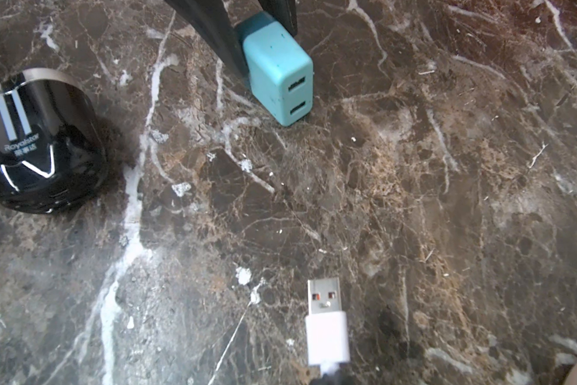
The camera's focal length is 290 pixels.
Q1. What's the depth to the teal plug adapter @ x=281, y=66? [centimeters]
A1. 15.8

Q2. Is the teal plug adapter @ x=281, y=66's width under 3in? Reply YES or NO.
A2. YES

